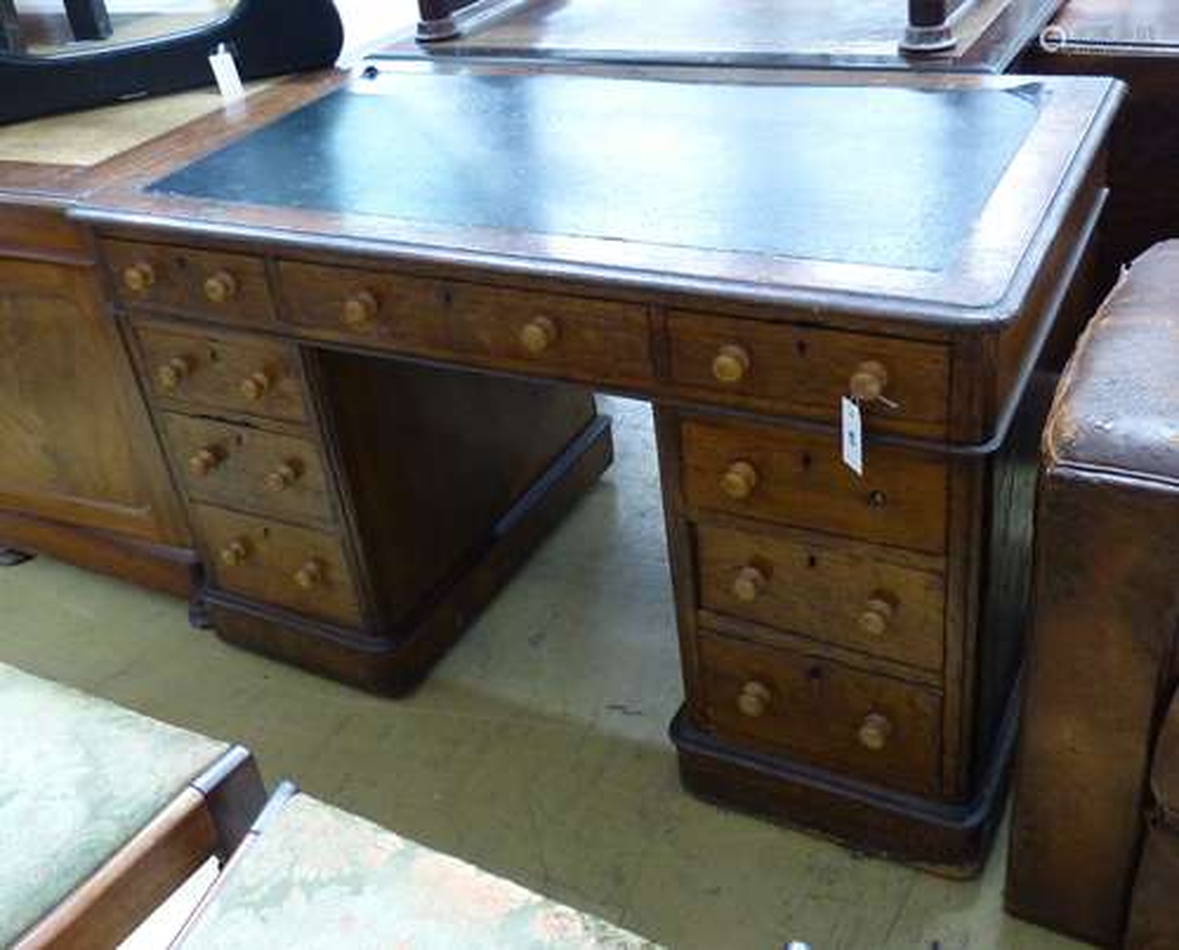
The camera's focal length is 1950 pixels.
The span of the white paper tag at x=852, y=437 along its longest direction is 0.08 m.
